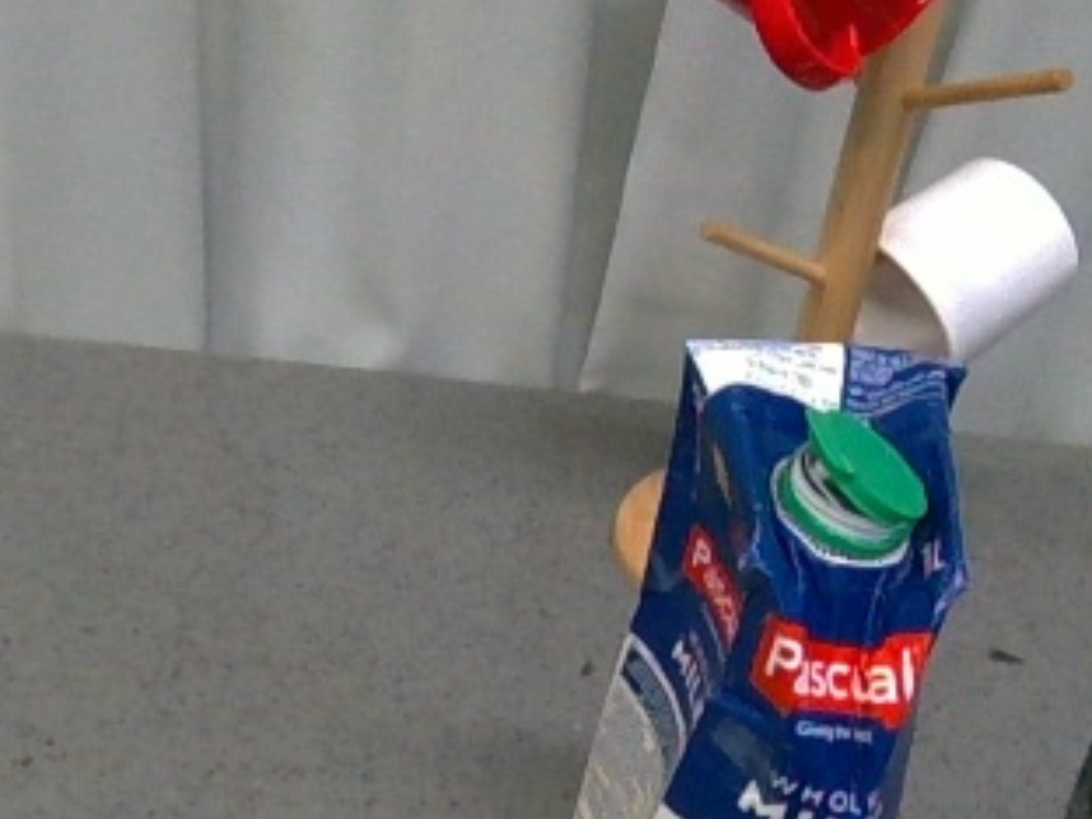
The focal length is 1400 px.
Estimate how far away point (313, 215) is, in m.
0.696
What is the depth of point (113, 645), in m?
0.539
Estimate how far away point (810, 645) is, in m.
0.296
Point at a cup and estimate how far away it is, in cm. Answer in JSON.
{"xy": [974, 250], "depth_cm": 51.5}
